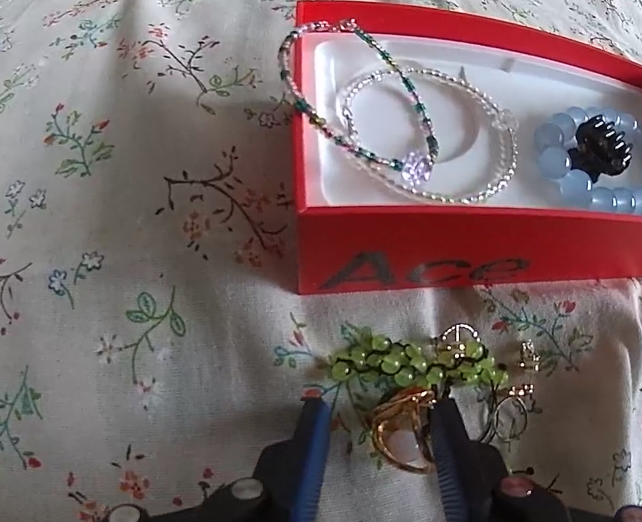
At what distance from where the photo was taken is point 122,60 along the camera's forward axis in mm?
169

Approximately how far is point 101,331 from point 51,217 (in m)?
0.05

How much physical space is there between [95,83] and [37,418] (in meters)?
0.15

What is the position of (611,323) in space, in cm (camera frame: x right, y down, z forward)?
(11.4, 2.2, 13.2)

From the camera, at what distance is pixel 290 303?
0.14 meters

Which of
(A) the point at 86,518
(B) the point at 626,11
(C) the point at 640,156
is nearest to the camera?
(A) the point at 86,518

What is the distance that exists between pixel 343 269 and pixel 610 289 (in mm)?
114

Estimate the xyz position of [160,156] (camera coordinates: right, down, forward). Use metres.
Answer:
(-0.064, -0.042, 0.152)

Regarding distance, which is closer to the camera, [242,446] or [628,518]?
[628,518]

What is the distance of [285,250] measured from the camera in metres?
0.14

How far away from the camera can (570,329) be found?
13.6 centimetres

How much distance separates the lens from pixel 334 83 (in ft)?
0.44

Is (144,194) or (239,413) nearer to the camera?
(239,413)

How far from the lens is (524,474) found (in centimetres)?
12.0

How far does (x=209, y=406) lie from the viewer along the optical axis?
0.12 meters

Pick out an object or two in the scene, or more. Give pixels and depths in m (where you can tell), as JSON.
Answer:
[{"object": "gold ring", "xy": [402, 433]}, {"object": "clear bead bracelet", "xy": [489, 188]}, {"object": "red box", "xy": [529, 272], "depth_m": 0.136}, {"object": "thin green bead strand", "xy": [323, 114]}, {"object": "blue bead bracelet", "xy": [616, 192]}]

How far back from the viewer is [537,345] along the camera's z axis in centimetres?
13.9

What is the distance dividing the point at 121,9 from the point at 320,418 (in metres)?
0.25
